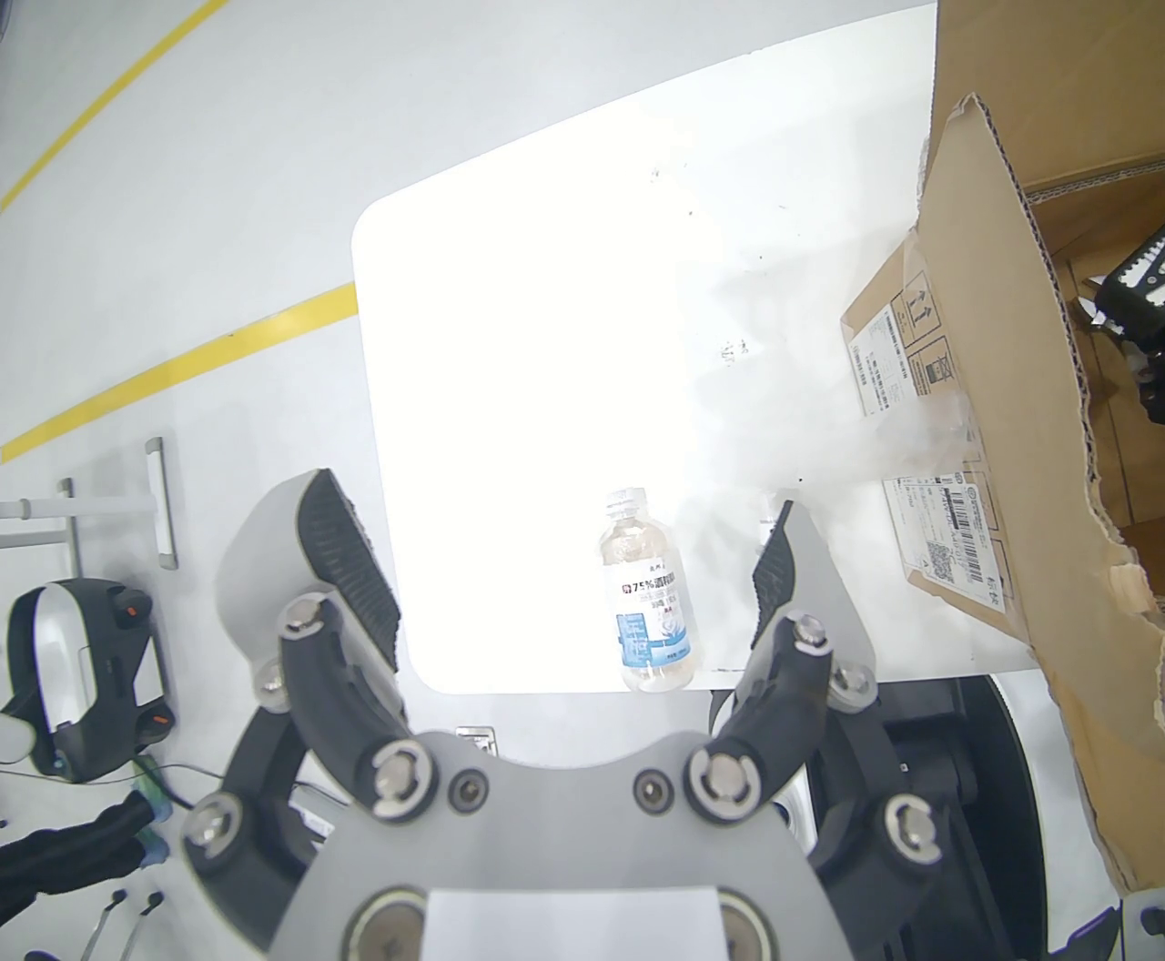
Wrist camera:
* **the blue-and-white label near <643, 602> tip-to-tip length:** 9 centimetres
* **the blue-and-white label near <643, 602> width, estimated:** 6 centimetres
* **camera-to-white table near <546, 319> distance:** 46 centimetres
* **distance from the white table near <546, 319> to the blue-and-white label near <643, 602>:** 30 centimetres
